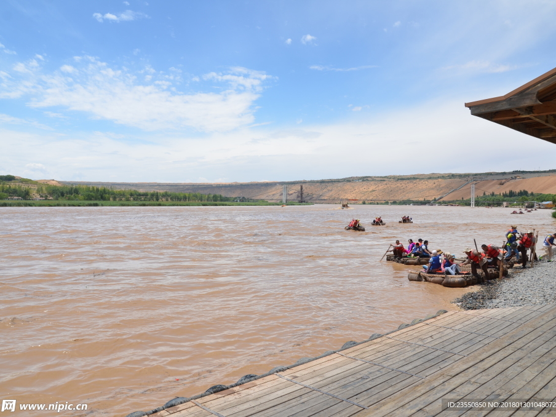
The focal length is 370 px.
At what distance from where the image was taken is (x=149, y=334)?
8650 mm

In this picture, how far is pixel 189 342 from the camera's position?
8.27 m

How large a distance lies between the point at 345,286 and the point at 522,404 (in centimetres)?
978

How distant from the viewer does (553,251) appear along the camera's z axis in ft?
66.2

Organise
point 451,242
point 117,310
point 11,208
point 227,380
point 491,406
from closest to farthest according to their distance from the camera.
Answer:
point 491,406, point 227,380, point 117,310, point 451,242, point 11,208

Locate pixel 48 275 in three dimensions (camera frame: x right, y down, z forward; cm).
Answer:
(-900, 264, 1451)

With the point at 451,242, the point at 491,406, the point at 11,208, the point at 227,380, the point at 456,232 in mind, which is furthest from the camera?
the point at 11,208

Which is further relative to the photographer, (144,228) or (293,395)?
(144,228)

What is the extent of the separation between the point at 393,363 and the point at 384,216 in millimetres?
67433

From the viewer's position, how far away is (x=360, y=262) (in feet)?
61.9

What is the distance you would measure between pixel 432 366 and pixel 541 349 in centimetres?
163

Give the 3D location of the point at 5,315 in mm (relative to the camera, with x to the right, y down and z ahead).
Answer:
(-7166, 2828, 9736)

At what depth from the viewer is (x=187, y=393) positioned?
239 inches

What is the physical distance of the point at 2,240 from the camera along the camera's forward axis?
25.3m

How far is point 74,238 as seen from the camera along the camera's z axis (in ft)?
88.3

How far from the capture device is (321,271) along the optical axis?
16295 millimetres

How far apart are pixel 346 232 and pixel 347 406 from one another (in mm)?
32771

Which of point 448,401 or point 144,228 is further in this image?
point 144,228

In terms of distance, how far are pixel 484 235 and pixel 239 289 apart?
87.8ft

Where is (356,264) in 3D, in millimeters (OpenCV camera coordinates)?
(3821, 2722, 18309)

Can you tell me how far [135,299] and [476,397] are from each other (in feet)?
32.4

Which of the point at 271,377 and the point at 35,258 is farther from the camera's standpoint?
the point at 35,258

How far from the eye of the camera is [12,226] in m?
35.9
